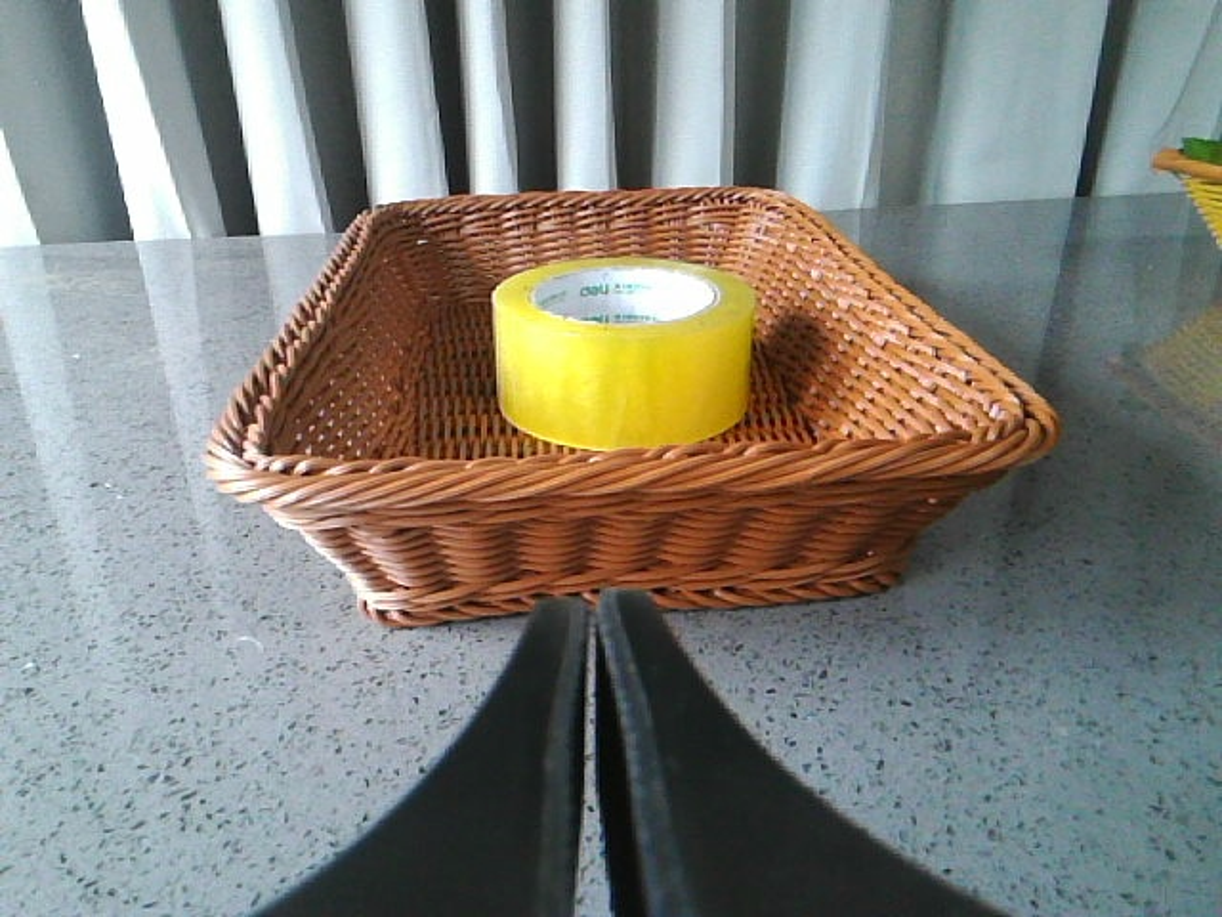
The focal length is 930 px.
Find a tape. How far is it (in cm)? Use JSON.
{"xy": [621, 352], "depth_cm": 34.3}
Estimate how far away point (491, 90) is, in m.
0.71
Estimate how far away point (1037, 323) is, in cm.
52.6
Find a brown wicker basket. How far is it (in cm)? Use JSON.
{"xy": [367, 434], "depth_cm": 35.7}
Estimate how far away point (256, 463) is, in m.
0.25
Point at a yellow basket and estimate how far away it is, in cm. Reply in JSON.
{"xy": [1186, 167], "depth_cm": 56.0}
